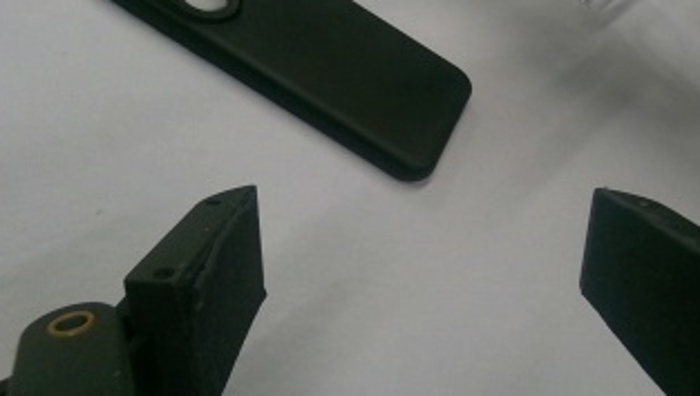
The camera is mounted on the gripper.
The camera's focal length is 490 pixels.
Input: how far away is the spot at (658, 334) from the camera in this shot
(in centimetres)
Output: 8.1 centimetres, roughly.
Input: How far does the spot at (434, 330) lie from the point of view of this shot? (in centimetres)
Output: Roughly 16.5 centimetres from the viewpoint.
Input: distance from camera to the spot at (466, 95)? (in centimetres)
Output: Maybe 22.8 centimetres.
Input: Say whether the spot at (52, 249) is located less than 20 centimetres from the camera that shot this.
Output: yes
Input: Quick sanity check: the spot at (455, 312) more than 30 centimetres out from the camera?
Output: no
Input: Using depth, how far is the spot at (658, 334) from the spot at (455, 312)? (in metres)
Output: About 0.093 metres.
